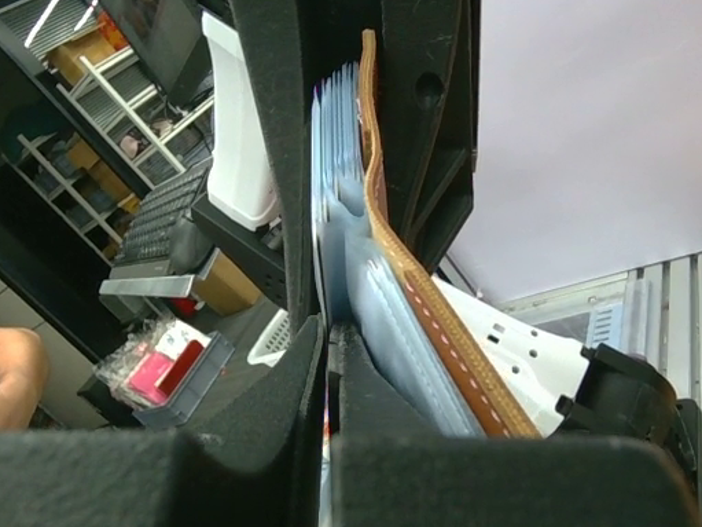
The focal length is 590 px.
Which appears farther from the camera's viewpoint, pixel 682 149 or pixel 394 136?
pixel 682 149

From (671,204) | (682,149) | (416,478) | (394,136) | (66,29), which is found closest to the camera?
(416,478)

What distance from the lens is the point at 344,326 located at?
0.135m

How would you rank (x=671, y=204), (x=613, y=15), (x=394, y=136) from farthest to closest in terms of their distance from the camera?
1. (x=671, y=204)
2. (x=613, y=15)
3. (x=394, y=136)

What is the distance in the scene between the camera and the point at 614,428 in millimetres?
390

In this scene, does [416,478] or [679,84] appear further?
[679,84]

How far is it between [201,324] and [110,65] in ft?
6.427

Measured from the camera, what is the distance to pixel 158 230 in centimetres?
72.5

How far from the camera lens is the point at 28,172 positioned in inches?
173.32

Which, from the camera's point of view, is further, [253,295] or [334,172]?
[253,295]

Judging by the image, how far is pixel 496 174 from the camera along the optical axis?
2.282 ft

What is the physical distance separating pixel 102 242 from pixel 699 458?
15.589ft

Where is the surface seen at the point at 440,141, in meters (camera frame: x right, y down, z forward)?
(0.030, -0.041, 0.196)

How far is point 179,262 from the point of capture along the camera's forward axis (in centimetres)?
57.9

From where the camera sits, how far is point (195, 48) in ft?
1.956

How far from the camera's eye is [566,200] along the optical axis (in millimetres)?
679

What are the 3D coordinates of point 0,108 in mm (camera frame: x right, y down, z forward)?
(-2540, -1126, 4263)

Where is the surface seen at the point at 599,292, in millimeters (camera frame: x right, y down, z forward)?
(301, 35, 710)

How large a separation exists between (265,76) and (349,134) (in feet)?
0.117

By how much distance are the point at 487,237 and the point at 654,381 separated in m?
0.373

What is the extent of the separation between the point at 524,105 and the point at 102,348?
164.10 inches

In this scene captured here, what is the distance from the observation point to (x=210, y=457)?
4.2 cm

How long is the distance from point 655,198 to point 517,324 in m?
0.317
